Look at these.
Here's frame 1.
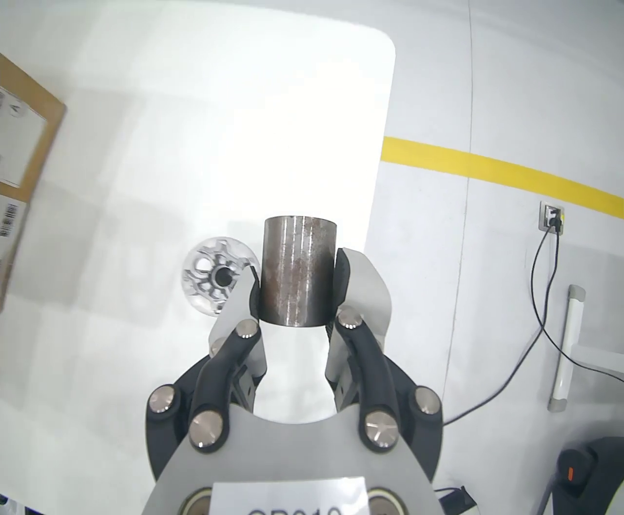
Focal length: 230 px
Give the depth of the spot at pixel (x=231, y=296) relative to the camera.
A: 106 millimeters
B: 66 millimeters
A
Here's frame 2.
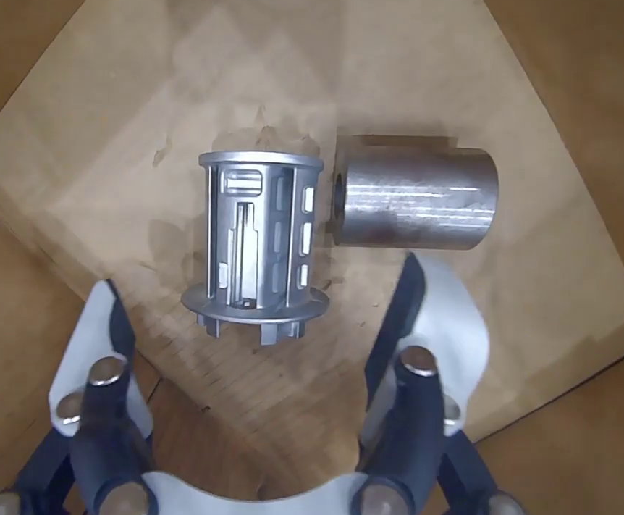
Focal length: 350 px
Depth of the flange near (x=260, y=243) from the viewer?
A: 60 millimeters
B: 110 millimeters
B
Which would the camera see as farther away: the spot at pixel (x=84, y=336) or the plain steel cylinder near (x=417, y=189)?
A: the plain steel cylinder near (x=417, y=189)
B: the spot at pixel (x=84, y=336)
A
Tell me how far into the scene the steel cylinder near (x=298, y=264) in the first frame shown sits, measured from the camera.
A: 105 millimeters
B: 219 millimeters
A
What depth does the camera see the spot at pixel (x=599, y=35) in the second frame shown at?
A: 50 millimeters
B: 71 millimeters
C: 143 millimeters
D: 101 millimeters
D
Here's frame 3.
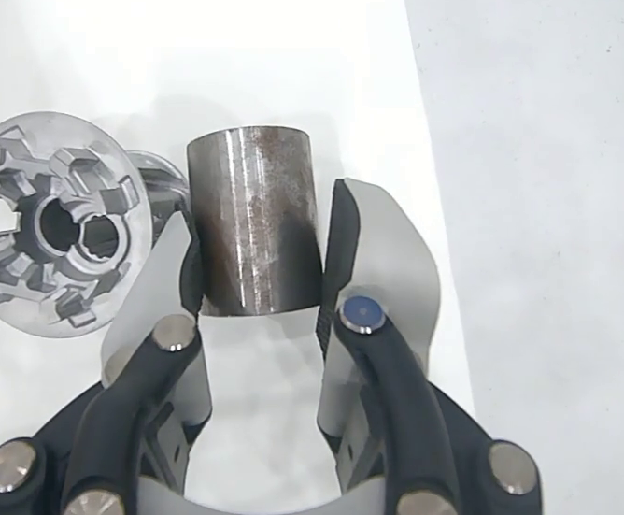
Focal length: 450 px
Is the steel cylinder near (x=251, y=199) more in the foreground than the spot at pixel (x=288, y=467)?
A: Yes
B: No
A
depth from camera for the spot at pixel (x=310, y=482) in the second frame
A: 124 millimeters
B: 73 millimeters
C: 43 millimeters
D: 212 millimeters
D
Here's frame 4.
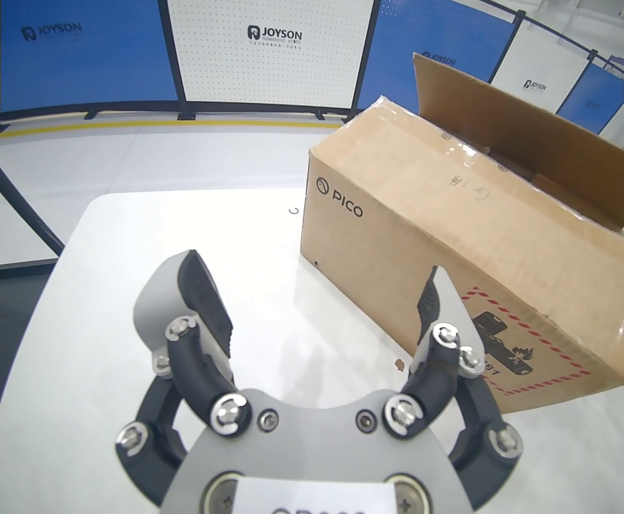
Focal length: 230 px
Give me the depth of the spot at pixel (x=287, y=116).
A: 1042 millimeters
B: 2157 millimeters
B
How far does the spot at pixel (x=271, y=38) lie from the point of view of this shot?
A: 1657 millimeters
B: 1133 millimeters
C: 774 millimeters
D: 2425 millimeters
A
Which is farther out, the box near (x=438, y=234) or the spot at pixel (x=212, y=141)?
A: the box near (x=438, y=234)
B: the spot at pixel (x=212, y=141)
B
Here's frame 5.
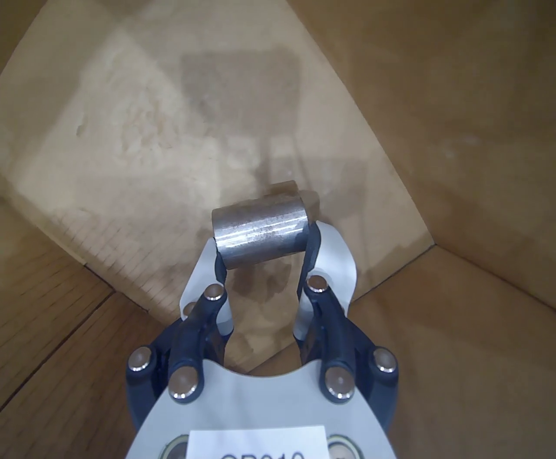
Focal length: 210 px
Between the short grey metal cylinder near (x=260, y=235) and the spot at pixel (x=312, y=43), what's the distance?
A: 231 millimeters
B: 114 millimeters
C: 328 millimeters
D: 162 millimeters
B
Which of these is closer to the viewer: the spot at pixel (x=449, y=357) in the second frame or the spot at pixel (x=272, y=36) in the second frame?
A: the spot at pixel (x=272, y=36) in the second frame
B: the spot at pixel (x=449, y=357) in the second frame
B
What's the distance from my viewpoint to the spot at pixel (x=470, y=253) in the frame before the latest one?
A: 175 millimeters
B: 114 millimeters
A
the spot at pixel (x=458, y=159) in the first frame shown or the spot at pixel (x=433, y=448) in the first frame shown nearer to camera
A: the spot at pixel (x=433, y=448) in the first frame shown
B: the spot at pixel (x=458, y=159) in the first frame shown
A
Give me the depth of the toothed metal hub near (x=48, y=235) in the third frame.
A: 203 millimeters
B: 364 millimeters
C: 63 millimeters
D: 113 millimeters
D
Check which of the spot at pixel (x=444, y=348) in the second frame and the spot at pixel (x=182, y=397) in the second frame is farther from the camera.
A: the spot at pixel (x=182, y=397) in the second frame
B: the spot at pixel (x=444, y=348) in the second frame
A
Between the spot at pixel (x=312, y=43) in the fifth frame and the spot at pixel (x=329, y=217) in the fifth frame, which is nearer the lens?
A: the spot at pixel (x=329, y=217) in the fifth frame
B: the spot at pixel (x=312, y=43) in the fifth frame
B
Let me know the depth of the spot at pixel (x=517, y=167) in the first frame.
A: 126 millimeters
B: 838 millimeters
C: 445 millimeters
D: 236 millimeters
B
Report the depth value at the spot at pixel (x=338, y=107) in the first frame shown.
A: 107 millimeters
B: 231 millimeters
B
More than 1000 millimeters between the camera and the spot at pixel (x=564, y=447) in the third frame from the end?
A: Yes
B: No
B
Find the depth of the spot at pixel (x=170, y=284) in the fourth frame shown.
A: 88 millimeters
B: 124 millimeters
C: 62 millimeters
A
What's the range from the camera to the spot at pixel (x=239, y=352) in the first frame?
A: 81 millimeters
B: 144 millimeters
A
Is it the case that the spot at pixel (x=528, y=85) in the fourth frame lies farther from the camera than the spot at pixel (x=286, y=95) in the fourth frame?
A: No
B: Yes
B
